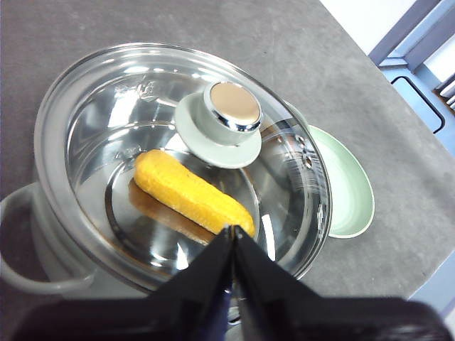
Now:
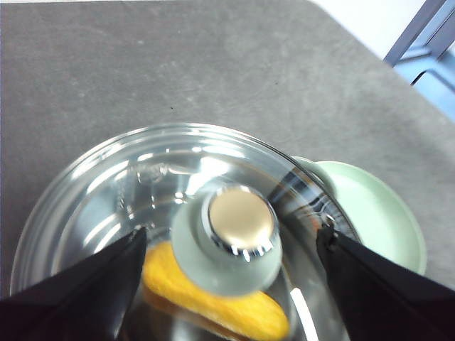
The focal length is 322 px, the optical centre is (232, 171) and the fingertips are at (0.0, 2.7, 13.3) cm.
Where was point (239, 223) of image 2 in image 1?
[233, 107]
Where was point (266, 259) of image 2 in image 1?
[248, 144]
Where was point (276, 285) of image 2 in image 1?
[245, 200]
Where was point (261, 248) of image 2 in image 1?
[249, 126]
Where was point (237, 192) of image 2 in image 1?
[233, 86]
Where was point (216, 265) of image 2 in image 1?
[209, 140]
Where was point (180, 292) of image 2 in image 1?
[167, 186]
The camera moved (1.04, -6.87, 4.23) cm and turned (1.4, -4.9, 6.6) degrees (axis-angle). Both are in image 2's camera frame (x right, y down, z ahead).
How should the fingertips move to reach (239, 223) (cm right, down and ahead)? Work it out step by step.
Match in image 1: (233, 107)
Lens distortion: small
Without the rotation = (233, 107) rotated by (-1.4, 4.9, -6.6) degrees = (254, 114)
Disparity in y = 114 - 223 = -109 px
Pixels from centre = 114 - 171 = -57 px
Depth = (focal length * move down - pixels from centre * move ahead) / disparity = (322 * (-6.87) - (-57) * 4.23) / (-109) = (-2212.14 - (-241.11)) / (-109) = -1971.03 / (-109) = 18.1 cm
Right of the camera = (x - centre x) * depth / focal length = (239 - 232) * 18.1 / 322 = 0.4 cm
Down from the camera = (y - centre y) * depth / focal length = (223 - 171) * 18.1 / 322 = 2.9 cm
Offset = (right, down, depth) - fingertips = (0.4, 2.9, 18.1) - (0.0, 2.7, 13.3) = (0.4, 0.2, 4.8) cm
Would the fingertips close on that exact spot? no
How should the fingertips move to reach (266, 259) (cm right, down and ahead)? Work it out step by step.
Match in image 1: (248, 144)
Lens distortion: small
Without the rotation = (248, 144) rotated by (-1.4, 4.9, -6.6) degrees = (273, 148)
Disparity in y = 148 - 259 = -111 px
Pixels from centre = 148 - 171 = -23 px
Depth = (focal length * move down - pixels from centre * move ahead) / disparity = (322 * (-6.87) - (-23) * 4.23) / (-111) = (-2212.14 - (-97.29)) / (-111) = -2114.85 / (-111) = 19.1 cm
Right of the camera = (x - centre x) * depth / focal length = (266 - 232) * 19.1 / 322 = 2.0 cm
Down from the camera = (y - centre y) * depth / focal length = (259 - 171) * 19.1 / 322 = 5.2 cm
Offset = (right, down, depth) - fingertips = (2.0, 5.2, 19.1) - (0.0, 2.7, 13.3) = (2.0, 2.5, 5.8) cm
Would the fingertips close on that exact spot? no
